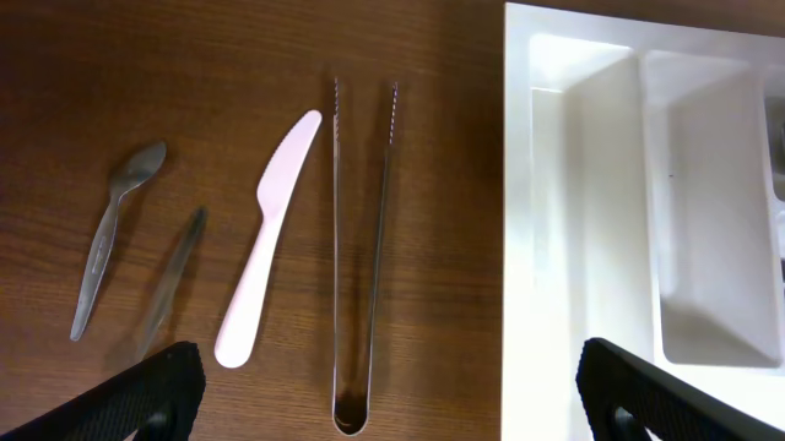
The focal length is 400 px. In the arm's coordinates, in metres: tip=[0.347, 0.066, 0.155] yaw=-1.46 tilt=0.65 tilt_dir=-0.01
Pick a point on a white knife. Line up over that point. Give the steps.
White knife: at (265, 245)
Where the gripper would land: (367, 321)
Gap right in the image ≈ -0.066 m
Gap up in the image ≈ 0.047 m
Image right, in the arm's axes = (cos(yaw), sin(yaw)) = (cos(-1.46), sin(-1.46)) = (0.111, -0.994)
Image up, in the arm's axes = (-sin(yaw), cos(yaw)) = (0.994, 0.111)
Move = gap right × image right + gap up × image up = -0.066 × (0.111, -0.994) + 0.047 × (0.994, 0.111) = (0.039, 0.071) m
Goal = tip + move = (0.347, 0.066) + (0.039, 0.071) = (0.386, 0.137) m
Length of the move = √(0.039² + 0.071²) = 0.081 m
Lined up already (within 0.02 m)? 0.081 ≥ 0.02, so no
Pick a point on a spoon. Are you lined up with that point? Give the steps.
Spoon: at (106, 245)
Where the gripper would land: (367, 321)
Gap right in the image ≈ -0.163 m
Gap up in the image ≈ 0.044 m
Image right, in the arm's axes = (cos(yaw), sin(yaw)) = (cos(-1.46), sin(-1.46)) = (0.111, -0.994)
Image up, in the arm's axes = (-sin(yaw), cos(yaw)) = (0.994, 0.111)
Move = gap right × image right + gap up × image up = -0.163 × (0.111, -0.994) + 0.044 × (0.994, 0.111) = (0.026, 0.167) m
Goal = tip + move = (0.347, 0.066) + (0.026, 0.167) = (0.373, 0.233) m
Length of the move = √(0.026² + 0.167²) = 0.169 m
Lined up (within 0.02 m)? 0.169 ≥ 0.02, so no
